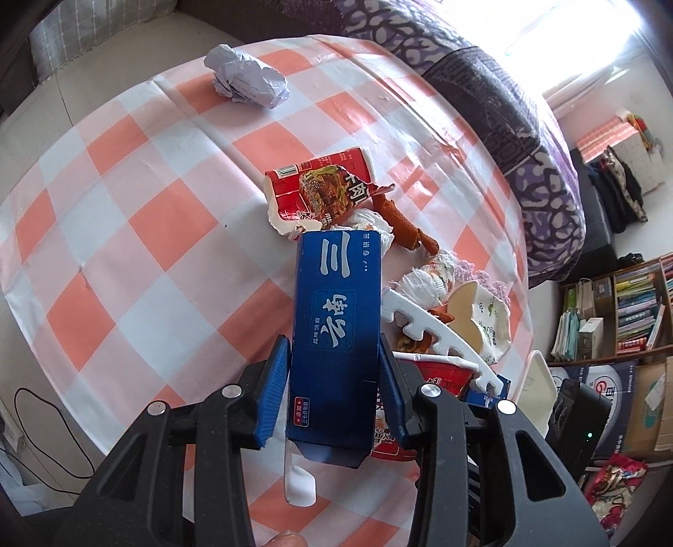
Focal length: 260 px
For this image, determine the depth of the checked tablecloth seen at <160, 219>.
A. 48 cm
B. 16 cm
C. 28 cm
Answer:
B
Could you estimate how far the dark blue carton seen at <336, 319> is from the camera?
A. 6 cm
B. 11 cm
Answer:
B
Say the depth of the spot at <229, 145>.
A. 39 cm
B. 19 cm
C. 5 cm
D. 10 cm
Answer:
B
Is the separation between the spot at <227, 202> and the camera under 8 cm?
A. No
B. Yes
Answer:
A
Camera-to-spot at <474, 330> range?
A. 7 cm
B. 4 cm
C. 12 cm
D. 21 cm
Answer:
D
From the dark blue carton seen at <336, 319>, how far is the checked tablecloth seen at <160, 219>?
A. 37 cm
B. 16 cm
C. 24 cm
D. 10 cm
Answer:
B
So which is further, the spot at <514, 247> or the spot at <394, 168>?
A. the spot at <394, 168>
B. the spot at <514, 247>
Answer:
B
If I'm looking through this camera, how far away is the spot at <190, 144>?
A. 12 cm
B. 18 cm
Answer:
B
